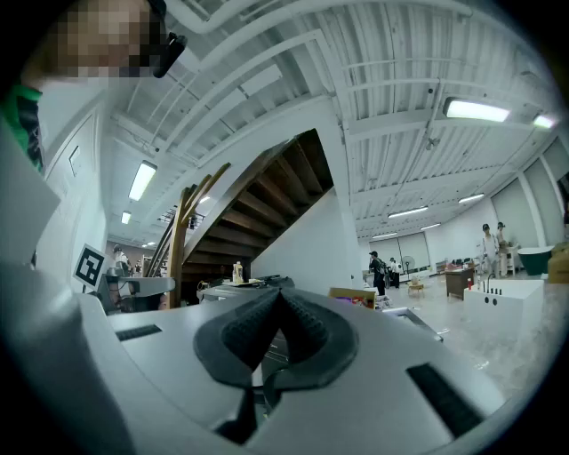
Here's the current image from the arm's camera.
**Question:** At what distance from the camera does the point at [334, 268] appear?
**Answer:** 1.88 m.

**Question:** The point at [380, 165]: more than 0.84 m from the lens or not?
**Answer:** Yes.

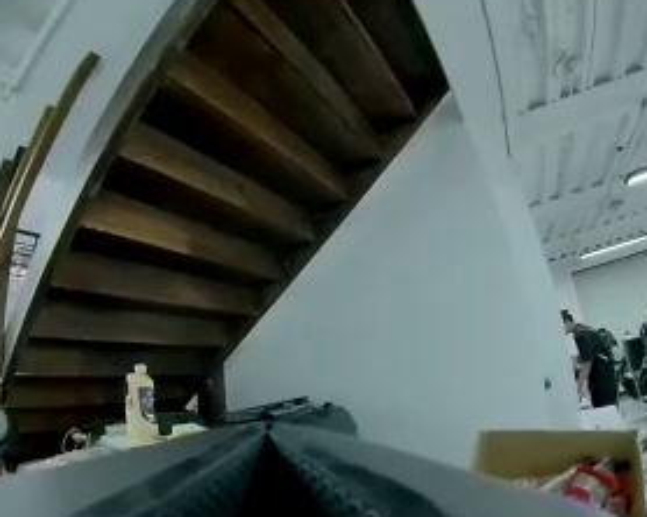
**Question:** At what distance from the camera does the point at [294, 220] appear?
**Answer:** 1.75 m.

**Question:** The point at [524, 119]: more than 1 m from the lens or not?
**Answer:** Yes.

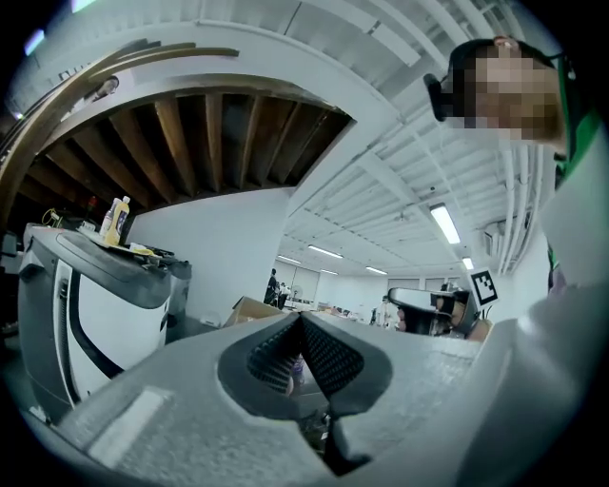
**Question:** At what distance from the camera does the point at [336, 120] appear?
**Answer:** 1.03 m.

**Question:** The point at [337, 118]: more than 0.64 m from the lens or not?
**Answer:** Yes.

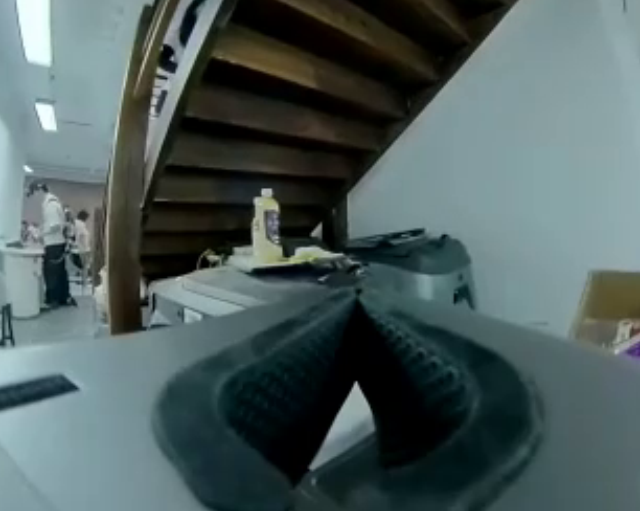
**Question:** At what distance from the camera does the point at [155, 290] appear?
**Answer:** 0.95 m.

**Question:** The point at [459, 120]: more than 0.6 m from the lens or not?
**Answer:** Yes.

